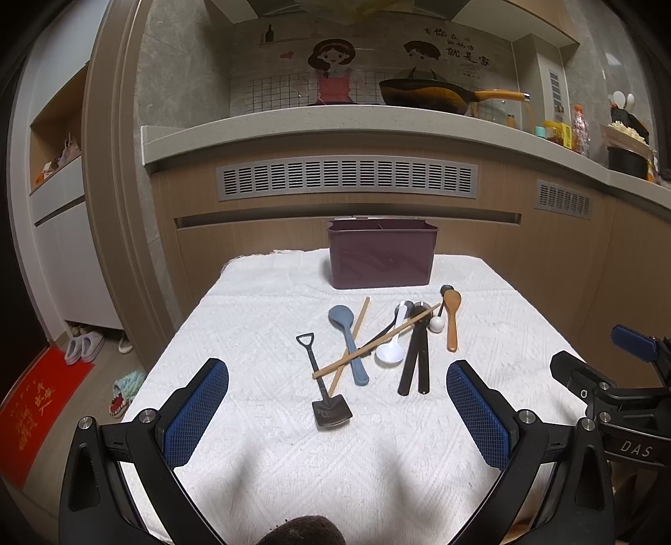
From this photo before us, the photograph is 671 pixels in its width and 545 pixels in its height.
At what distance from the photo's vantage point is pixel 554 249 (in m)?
0.539

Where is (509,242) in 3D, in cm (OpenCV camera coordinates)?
(43.9, -10.1, 54.2)

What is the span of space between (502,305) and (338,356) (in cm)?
28.8

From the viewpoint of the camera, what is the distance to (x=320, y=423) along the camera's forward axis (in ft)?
0.651

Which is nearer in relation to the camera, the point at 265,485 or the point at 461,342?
the point at 265,485

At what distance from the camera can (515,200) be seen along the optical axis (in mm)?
493

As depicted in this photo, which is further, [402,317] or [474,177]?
[474,177]

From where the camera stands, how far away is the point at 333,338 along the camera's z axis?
32.0 centimetres

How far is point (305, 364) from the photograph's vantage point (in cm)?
27.9

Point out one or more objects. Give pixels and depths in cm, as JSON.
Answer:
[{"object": "slate-blue matte plastic spoon", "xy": [348, 342], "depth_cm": 30.6}, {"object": "white quilted cloth", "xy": [260, 318], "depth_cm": 36.0}, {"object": "glossy white plastic ladle-spoon", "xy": [390, 350], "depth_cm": 28.5}, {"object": "small black metal shovel-shaped spoon", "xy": [331, 412], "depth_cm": 21.0}]

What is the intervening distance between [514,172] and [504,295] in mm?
319

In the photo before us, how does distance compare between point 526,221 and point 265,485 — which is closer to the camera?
point 265,485

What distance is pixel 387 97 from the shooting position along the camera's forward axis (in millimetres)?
638

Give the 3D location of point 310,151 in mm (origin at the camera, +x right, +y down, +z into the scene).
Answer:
(-53, -264, 472)

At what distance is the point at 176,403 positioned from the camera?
7.0 cm

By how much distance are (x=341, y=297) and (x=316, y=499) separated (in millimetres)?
299

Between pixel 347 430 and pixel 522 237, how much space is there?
0.627m

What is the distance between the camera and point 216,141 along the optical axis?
43.5cm
